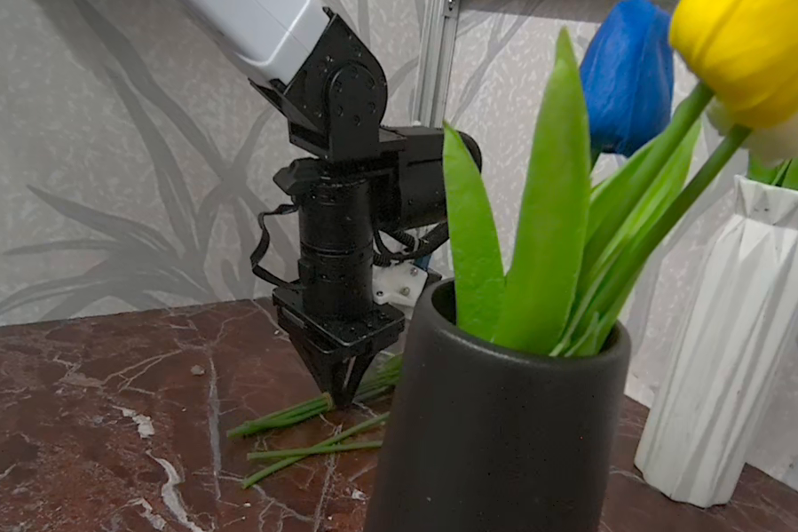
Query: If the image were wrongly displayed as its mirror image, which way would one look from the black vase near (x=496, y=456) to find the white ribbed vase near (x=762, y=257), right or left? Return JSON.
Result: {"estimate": "left"}
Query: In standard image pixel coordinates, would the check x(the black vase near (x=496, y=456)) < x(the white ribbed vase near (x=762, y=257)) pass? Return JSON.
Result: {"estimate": "yes"}
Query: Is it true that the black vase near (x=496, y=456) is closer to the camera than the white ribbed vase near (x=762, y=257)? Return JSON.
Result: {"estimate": "yes"}
